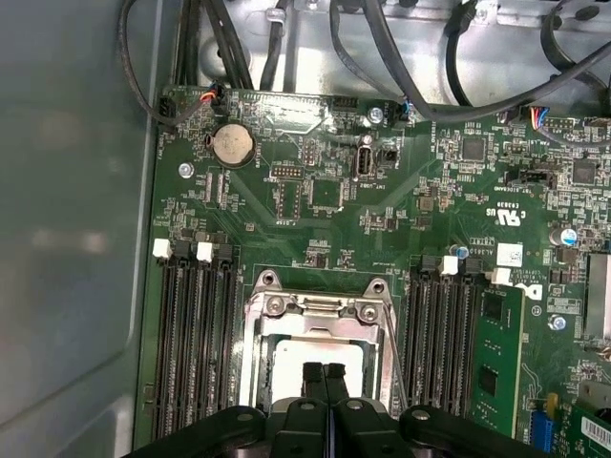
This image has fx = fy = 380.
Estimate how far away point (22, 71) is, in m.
0.11
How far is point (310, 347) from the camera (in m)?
0.18
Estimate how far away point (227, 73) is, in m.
0.20
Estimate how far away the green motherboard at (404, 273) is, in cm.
19.3
